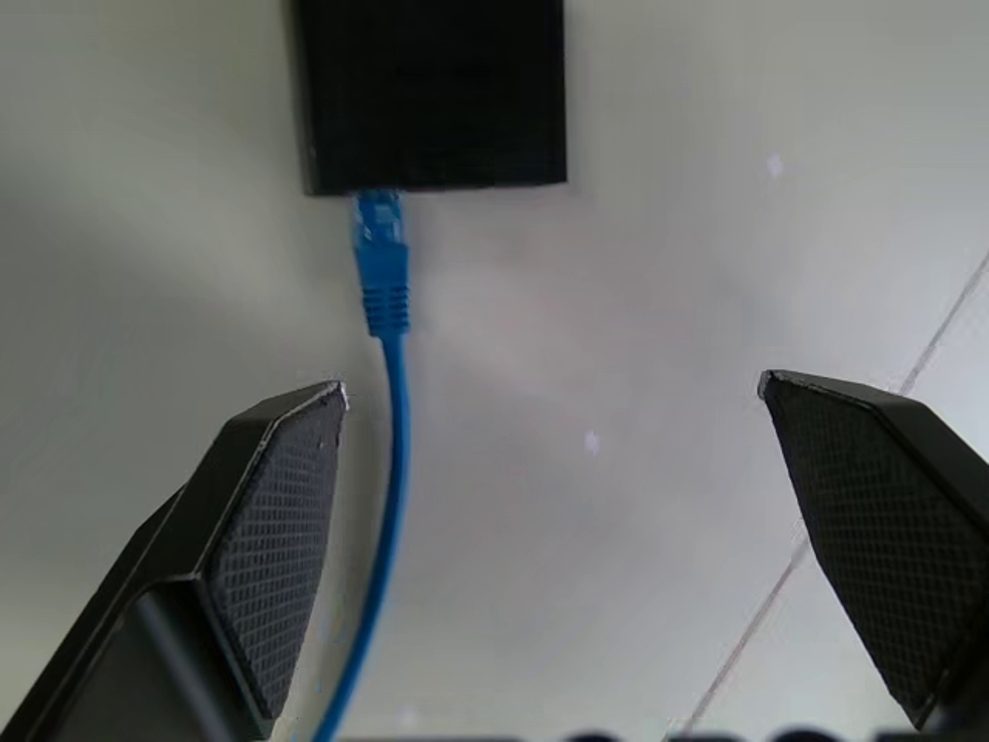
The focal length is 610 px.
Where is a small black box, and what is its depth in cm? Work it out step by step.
Pixel: (430, 93)
Edges: (302, 97), (565, 92)
Size in the image = √((565 - 302)² + (97 - 92)²) = 263 px
Physical size ≈ 5.3 cm
Depth = focal length · physical size / size in the image = 610 · 5.3 / 263 = 12.3 cm
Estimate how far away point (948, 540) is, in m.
0.063
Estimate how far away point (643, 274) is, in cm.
15.3
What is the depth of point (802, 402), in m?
0.091
